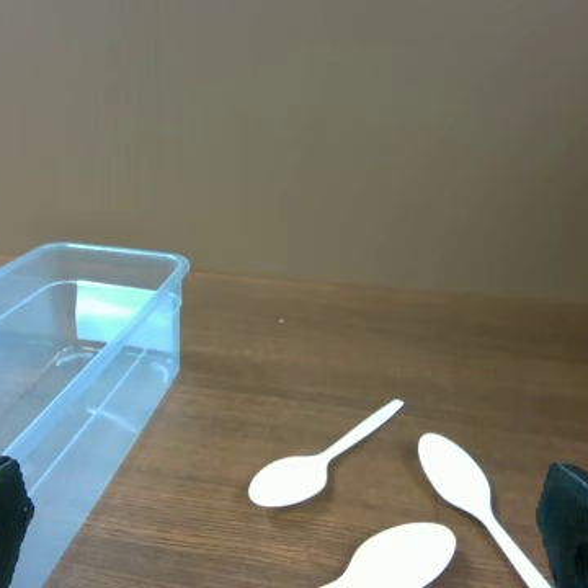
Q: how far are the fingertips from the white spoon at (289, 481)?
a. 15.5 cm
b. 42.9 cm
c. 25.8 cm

c

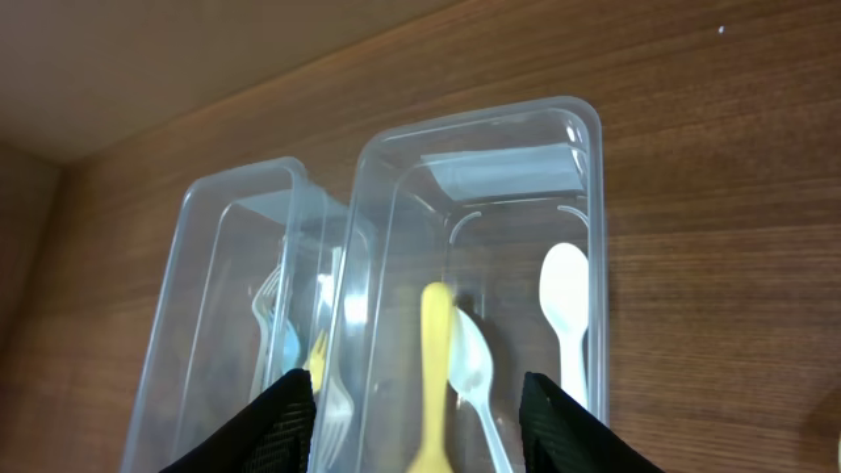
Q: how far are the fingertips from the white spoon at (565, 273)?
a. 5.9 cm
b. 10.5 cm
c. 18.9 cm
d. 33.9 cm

c

